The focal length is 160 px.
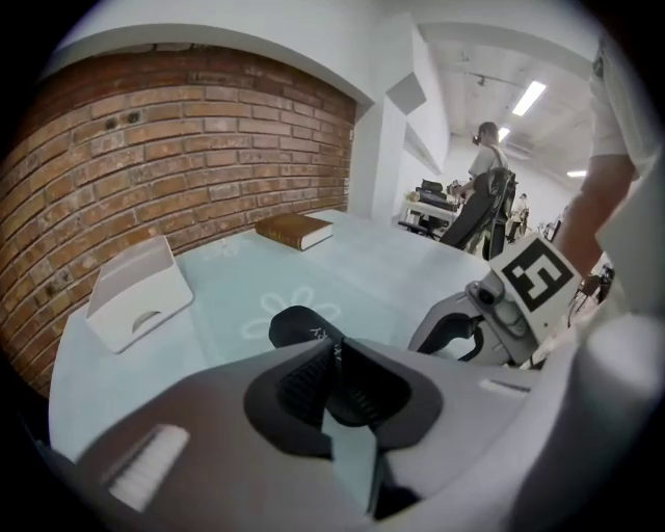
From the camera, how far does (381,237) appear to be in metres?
0.551

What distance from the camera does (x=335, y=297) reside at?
288 mm

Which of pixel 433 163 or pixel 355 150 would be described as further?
pixel 433 163

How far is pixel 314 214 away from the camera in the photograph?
2.456ft

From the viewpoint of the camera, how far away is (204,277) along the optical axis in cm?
29.7

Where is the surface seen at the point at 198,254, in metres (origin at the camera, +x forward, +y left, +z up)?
(0.376, 0.396, 0.029)

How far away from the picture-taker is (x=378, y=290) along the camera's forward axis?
311mm

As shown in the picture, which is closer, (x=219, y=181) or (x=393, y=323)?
(x=393, y=323)

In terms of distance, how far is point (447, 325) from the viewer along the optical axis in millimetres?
152

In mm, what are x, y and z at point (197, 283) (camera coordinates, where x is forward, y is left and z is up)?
(280, 300, -43)

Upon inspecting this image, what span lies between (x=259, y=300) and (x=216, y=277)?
0.137m

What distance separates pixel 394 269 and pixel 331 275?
0.527ft

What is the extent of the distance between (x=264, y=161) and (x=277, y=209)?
0.211 metres

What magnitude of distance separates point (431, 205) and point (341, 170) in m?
1.286

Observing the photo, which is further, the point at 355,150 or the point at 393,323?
the point at 355,150

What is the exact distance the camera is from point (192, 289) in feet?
0.859

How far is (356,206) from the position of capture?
102.1 centimetres

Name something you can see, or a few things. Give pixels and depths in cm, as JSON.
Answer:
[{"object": "case", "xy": [301, 325], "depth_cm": 16.7}, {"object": "brown book", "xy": [294, 229], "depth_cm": 44.1}]
